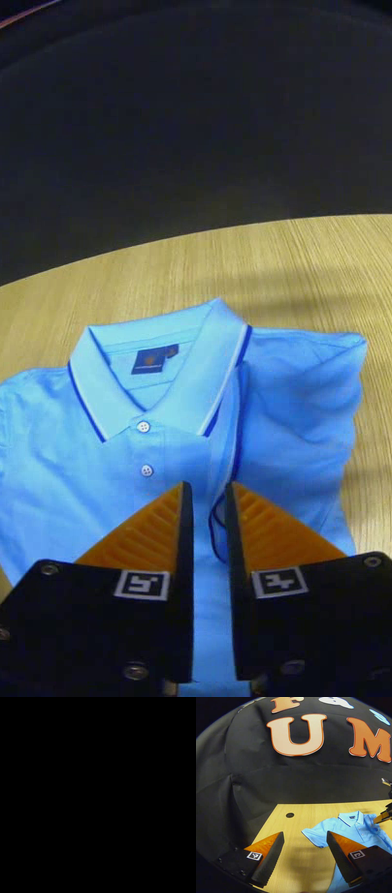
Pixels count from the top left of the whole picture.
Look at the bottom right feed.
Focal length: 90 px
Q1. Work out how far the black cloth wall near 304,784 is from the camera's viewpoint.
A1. The black cloth wall near 304,784 has a depth from the camera of 21.9 in.

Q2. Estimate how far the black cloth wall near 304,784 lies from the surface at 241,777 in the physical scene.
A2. The segment joining the surface at 241,777 and the black cloth wall near 304,784 has a length of 16.7 in.

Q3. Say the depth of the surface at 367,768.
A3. Along the camera's viewing axis, the surface at 367,768 is 14.6 in out.

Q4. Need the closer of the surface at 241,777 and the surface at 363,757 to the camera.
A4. Between the surface at 241,777 and the surface at 363,757, the one that comes first in depth is the surface at 363,757.

